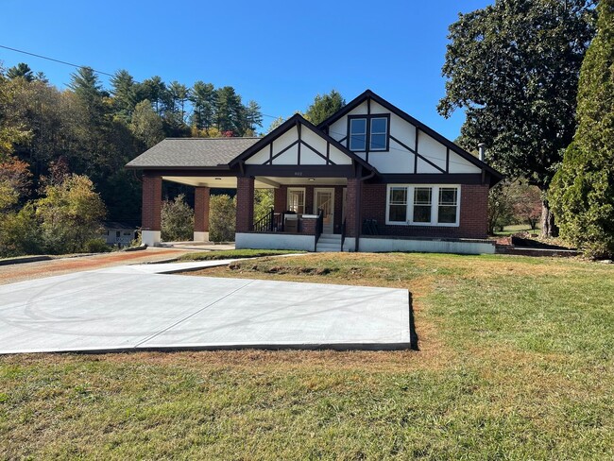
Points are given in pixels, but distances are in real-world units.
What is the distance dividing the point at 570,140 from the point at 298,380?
22372mm

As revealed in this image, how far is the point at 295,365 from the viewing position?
416 cm

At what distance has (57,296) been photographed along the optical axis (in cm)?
717

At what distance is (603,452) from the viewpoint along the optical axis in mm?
2609

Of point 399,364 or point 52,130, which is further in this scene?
point 52,130

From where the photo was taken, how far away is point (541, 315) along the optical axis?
607 centimetres

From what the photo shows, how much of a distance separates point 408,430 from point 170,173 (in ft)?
55.8

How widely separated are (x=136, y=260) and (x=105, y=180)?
42.6 m

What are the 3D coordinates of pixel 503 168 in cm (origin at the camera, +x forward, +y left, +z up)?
(2192, -1134, 358)

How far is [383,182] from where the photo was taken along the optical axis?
1677 centimetres

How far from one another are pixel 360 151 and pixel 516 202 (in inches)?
908

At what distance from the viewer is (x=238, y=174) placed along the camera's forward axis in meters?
16.3

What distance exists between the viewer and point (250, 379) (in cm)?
376

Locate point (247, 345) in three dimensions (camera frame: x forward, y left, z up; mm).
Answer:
(4652, 725, -1409)

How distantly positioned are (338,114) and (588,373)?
583 inches

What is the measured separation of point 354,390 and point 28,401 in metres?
2.89

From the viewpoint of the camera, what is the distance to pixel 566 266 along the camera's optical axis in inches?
414

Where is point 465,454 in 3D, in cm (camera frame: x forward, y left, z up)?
(259, -108, -153)

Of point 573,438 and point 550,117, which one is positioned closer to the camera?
point 573,438

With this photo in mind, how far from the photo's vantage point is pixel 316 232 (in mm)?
15648

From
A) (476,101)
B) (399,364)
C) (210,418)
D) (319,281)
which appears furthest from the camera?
(476,101)

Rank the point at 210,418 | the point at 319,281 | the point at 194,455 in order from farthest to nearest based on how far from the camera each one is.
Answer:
the point at 319,281 → the point at 210,418 → the point at 194,455

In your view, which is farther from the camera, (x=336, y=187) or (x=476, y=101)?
(x=476, y=101)
